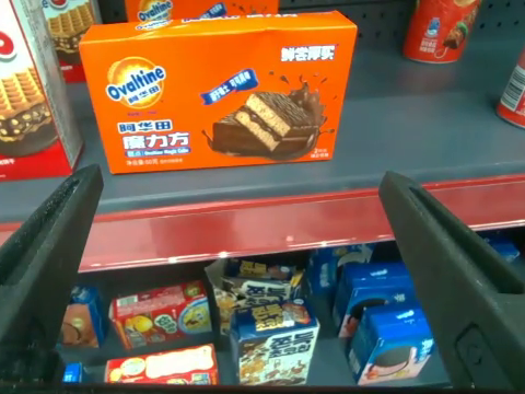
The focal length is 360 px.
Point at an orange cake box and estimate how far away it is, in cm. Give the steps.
Position in the image: (218, 89)
Opposite edges: (92, 100), (346, 84)
Apparent size = √((346 - 92)² + (100 - 84)²) = 255 px
Actual size ≈ 17.5 cm
Depth = focal length × actual size / apparent size = 360 × 17.5 / 255 = 24.7 cm
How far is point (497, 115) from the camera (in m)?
0.33
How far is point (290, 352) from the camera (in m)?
0.49
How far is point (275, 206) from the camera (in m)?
0.25
